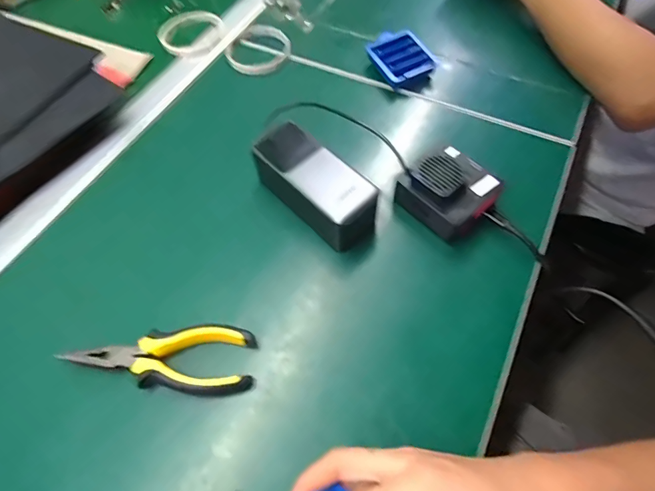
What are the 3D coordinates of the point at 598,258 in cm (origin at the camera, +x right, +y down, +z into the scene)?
(58.1, 2.8, 84.9)

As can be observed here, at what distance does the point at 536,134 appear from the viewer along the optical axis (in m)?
0.435

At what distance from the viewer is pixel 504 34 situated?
53.2cm

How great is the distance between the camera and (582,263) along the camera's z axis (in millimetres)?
889

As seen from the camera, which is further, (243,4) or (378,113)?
(243,4)

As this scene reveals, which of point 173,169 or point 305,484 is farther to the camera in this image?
point 173,169

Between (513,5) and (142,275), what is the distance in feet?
1.912

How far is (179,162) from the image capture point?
47.3 cm

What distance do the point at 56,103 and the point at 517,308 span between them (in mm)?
502

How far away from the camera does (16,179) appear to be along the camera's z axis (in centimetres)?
39.4

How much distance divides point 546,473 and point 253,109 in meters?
0.446

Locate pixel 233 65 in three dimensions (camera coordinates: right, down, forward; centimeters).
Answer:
(-11.8, -22.7, 49.9)

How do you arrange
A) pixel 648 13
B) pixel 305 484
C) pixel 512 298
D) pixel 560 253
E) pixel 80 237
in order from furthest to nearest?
pixel 560 253 > pixel 648 13 > pixel 80 237 > pixel 512 298 > pixel 305 484

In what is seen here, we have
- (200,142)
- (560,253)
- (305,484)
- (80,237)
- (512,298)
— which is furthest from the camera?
(560,253)

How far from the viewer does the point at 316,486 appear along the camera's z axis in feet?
0.803

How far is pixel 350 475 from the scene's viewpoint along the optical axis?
242 mm

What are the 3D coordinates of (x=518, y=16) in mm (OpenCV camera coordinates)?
(248, -299, 515)

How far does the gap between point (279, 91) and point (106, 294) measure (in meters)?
0.309

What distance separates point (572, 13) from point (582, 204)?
322 millimetres

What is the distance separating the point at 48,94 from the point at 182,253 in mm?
218

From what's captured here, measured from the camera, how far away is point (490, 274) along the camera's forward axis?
1.176ft

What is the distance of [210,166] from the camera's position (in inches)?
18.99

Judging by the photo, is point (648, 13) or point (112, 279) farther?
point (648, 13)
